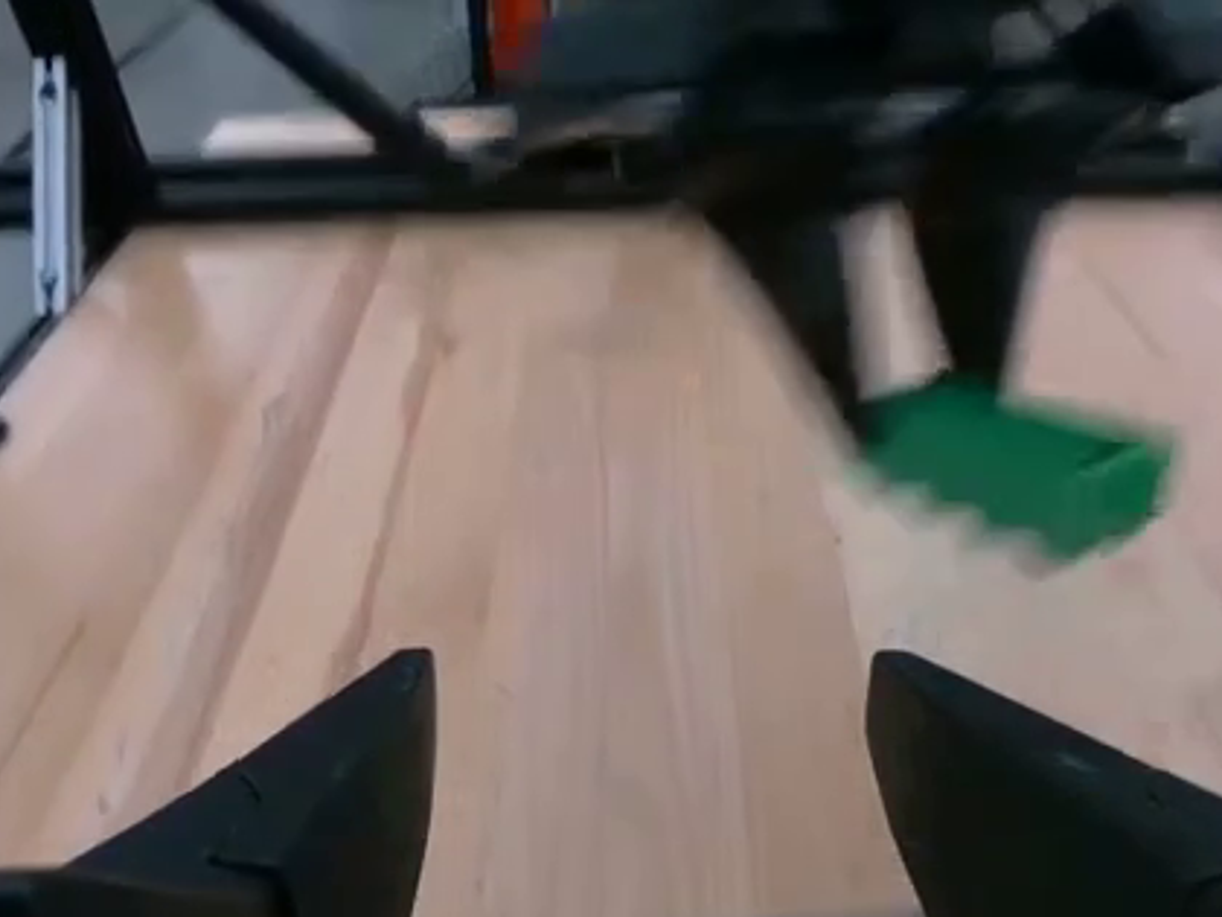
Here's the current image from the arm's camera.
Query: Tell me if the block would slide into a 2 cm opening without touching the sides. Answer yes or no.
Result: no
